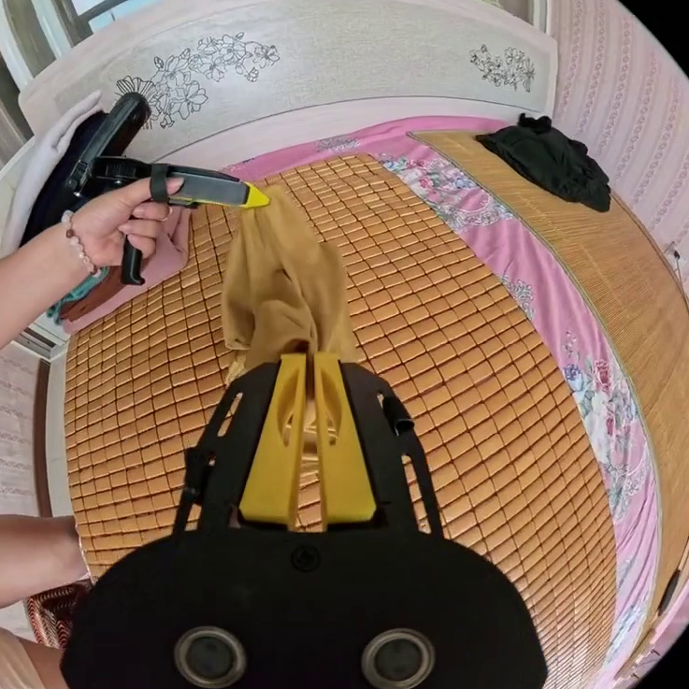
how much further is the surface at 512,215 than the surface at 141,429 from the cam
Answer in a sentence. In this image, the surface at 512,215 is behind the surface at 141,429 by roughly 8 in.
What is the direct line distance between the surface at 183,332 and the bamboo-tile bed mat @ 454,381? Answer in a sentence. The bamboo-tile bed mat @ 454,381 lies at a distance from the surface at 183,332 of about 16 in.
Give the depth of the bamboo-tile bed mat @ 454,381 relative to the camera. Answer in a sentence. In camera coordinates, the bamboo-tile bed mat @ 454,381 has a depth of 13 in.
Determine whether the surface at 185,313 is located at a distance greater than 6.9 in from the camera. Yes.
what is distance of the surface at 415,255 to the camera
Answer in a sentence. The surface at 415,255 is at a depth of 17 in.
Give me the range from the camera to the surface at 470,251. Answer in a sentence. Looking through the camera, the surface at 470,251 is about 17 in away.
